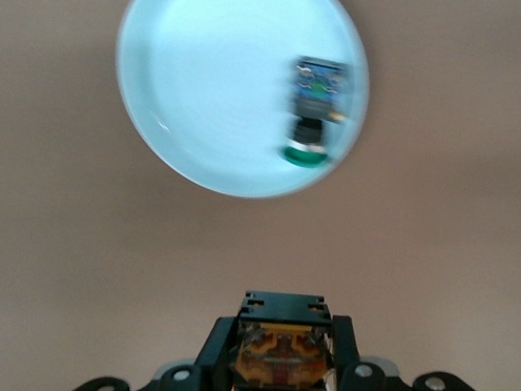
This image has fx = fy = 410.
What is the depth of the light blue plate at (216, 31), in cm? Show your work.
True span ≈ 18.7 cm
Edge pixels: (118, 73), (367, 73)
Span in the image = 367 - 118 = 249 px
Distance from the camera = focal length × true span / span in the image = 410 × 18.7 / 249 = 30.8 cm
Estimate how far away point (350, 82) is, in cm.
30.3
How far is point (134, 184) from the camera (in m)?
0.369
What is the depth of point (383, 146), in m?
0.336
